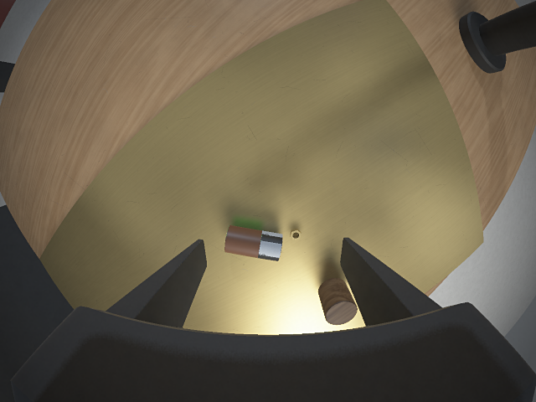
Should the TCP slide left or right to align with the cylinder? Return JSON.
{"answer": "right"}
If we only count the gripper's forward direction, how far is the battery from the fingertips (cm)? Return JSON.
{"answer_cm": 7.6}
Which is closest to the gripper fingers — the nut or pixel 386,40? Return JSON.
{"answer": "nut"}
Checking: how far is the cylinder from my camera right now (cm)? Return JSON.
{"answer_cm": 18.6}
How far in the gripper's pointing direction does pixel 214,66 lie beyond the fingertips (cm)? Return JSON.
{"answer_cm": 10.7}
Calculate the gripper-frame translation, excluding approach, that aligns the gripper with pixel 214,66. I need it in cm. Return JSON. Use signs: + is right and down.
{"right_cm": -5.5, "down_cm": -13.0}
Along the approach direction, how far is pixel 122,292 past the fingertips (cm)? Return JSON.
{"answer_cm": 10.0}
